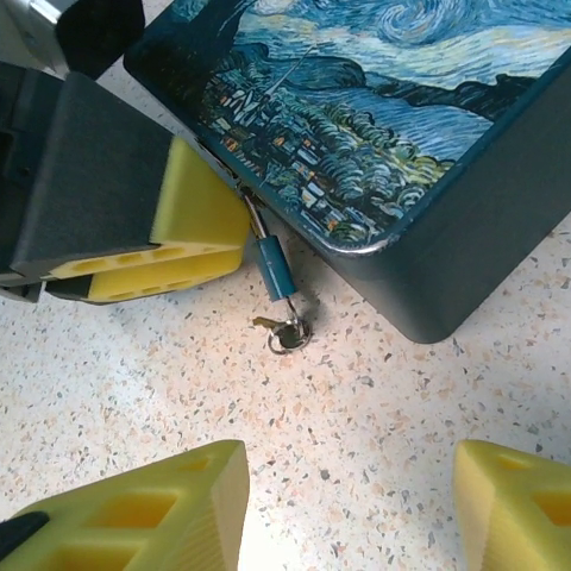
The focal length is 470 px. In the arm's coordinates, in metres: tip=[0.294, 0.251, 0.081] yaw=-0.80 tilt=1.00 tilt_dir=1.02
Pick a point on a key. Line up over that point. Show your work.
Key: at (281, 336)
Spot straight below the gripper: (427, 491)
Error right in the picture ≈ -0.055 m
Error up in the picture ≈ 0.062 m
Picture right, in the arm's axes = (cos(yaw), sin(yaw)) = (cos(-0.80), sin(-0.80)) = (0.697, -0.717)
Picture up, in the arm's axes = (-sin(yaw), cos(yaw)) = (0.717, 0.697)
Move = error right × picture right + error up × picture up = -0.055 × (0.697, -0.717) + 0.062 × (0.717, 0.697) = (0.006, 0.083) m
Goal = tip + move = (0.294, 0.251) + (0.006, 0.083) = (0.300, 0.334) m
Distance to move = √(0.006² + 0.083²) = 0.083 m
Already lined up (within 0.02 m)? 0.083 ≥ 0.02, so no
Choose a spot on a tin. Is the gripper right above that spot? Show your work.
Tin: at (437, 143)
Spot straight below the gripper: (427, 491)
Error right in the picture ≈ 0.026 m
Error up in the picture ≈ 0.073 m
Picture right, in the arm's axes = (cos(yaw), sin(yaw)) = (cos(-0.80), sin(-0.80)) = (0.697, -0.717)
Picture up, in the arm's axes = (-sin(yaw), cos(yaw)) = (0.717, 0.697)
Move = error right × picture right + error up × picture up = 0.026 × (0.697, -0.717) + 0.073 × (0.717, 0.697) = (0.070, 0.032) m
Goal = tip + move = (0.294, 0.251) + (0.070, 0.032) = (0.364, 0.283) m
Distance to move = √(0.070² + 0.032²) = 0.077 m
Lined up (within 0.02 m)? 0.077 ≥ 0.02, so no
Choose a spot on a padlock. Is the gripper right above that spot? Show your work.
Padlock: at (273, 268)
Spot straight below the gripper: (427, 491)
Error right in the picture ≈ -0.047 m
Error up in the picture ≈ 0.079 m
Picture right, in the arm's axes = (cos(yaw), sin(yaw)) = (cos(-0.80), sin(-0.80)) = (0.697, -0.717)
Picture up, in the arm's axes = (-sin(yaw), cos(yaw)) = (0.717, 0.697)
Move = error right × picture right + error up × picture up = -0.047 × (0.697, -0.717) + 0.079 × (0.717, 0.697) = (0.024, 0.089) m
Goal = tip + move = (0.294, 0.251) + (0.024, 0.089) = (0.318, 0.340) m
Distance to move = √(0.024² + 0.089²) = 0.092 m
Lined up (within 0.02 m)? 0.092 ≥ 0.02, so no
